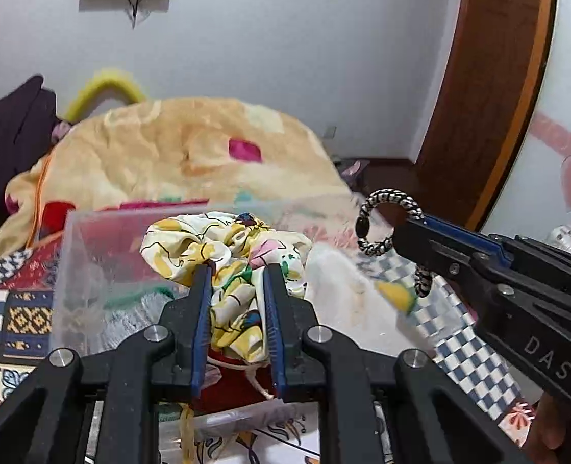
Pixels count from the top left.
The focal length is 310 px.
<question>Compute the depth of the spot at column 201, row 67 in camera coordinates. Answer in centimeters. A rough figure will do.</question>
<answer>It's roughly 131 centimeters from the lens.</answer>
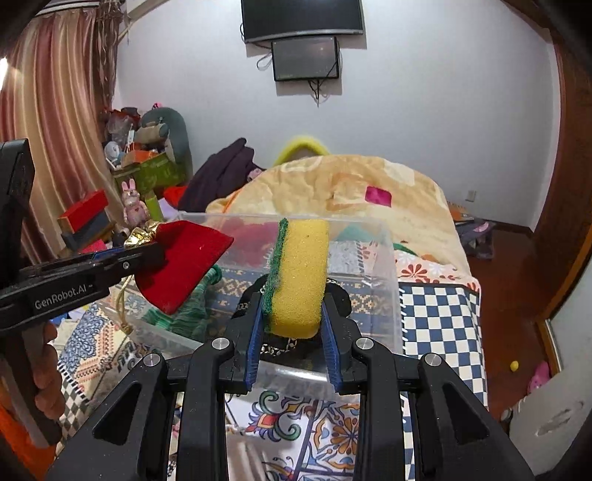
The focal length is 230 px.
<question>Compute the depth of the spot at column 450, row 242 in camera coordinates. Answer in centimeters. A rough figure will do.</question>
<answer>It's roughly 50 centimeters from the lens.</answer>
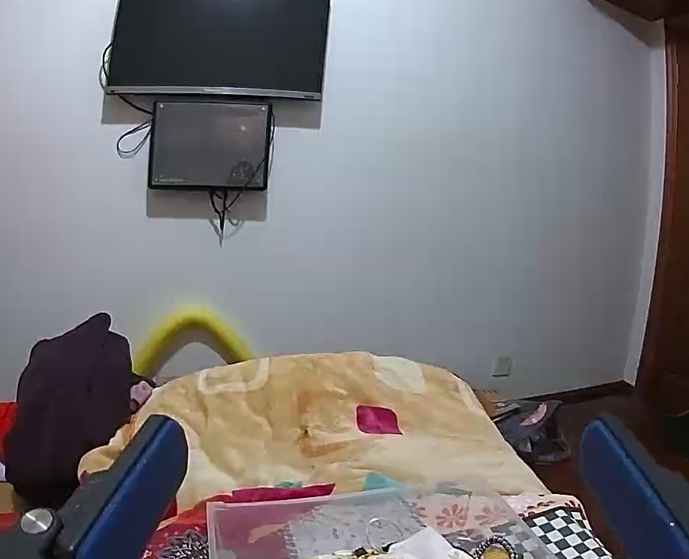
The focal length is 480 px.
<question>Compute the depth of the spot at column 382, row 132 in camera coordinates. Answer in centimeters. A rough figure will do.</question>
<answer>It's roughly 169 centimeters from the lens.</answer>
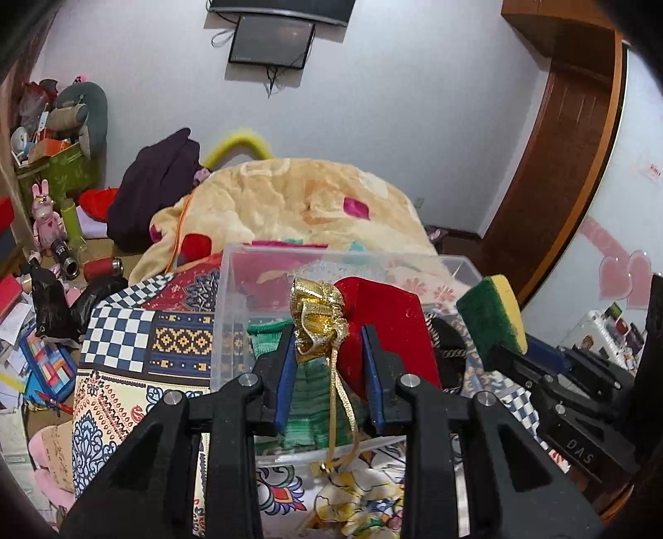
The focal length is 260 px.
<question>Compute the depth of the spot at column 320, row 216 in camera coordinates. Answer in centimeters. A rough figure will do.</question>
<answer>It's roughly 64 centimeters from the lens.</answer>
